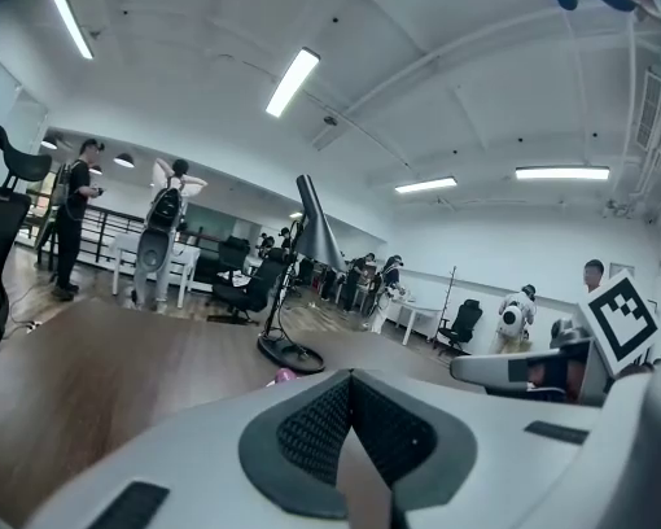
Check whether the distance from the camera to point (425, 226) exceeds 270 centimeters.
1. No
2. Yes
2
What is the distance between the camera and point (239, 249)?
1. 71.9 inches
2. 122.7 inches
2
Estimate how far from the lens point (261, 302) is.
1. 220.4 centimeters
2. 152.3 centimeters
1
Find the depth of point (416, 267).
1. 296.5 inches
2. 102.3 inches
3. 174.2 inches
3
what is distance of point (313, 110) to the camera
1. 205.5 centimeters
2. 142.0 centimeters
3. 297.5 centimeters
3
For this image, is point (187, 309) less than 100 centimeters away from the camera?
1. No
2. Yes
1
